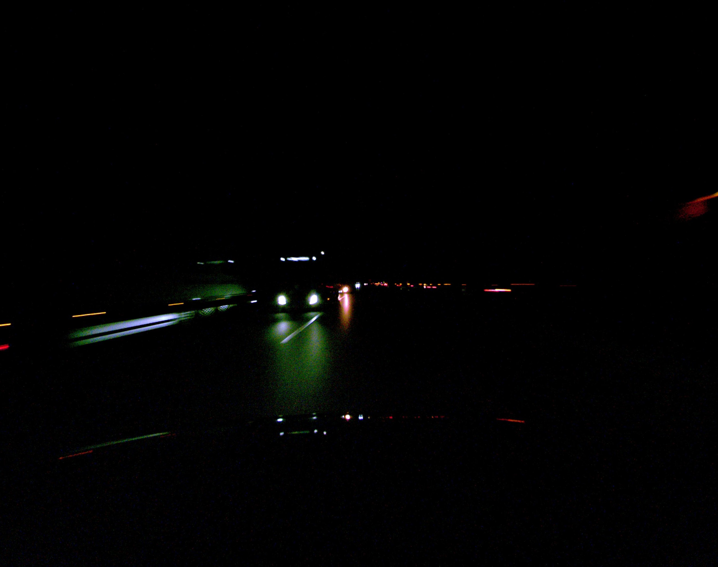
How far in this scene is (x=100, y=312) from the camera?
606 centimetres

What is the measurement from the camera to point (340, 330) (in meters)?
9.05

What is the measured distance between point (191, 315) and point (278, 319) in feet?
13.2

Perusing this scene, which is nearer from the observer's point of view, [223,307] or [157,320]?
[157,320]

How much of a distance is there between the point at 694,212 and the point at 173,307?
127 feet

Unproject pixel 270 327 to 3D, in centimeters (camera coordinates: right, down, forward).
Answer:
(-370, 168, 1039)

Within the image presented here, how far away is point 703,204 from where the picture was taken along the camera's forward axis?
22257 millimetres

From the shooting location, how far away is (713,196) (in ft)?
65.4

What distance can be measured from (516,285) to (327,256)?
37.0m

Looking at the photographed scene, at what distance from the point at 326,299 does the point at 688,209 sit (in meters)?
34.8

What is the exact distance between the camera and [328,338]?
7.86 m

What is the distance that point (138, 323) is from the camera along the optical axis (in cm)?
861

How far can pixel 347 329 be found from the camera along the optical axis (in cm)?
913

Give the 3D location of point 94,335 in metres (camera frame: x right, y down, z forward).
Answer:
(-6.30, 1.18, 5.98)

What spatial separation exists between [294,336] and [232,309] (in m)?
5.99

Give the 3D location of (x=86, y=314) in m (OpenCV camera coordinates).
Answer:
(-6.24, 0.63, 5.75)

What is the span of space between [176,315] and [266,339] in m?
3.42

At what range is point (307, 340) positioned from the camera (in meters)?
7.62

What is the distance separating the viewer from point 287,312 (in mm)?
15306

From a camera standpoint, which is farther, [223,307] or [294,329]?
[223,307]
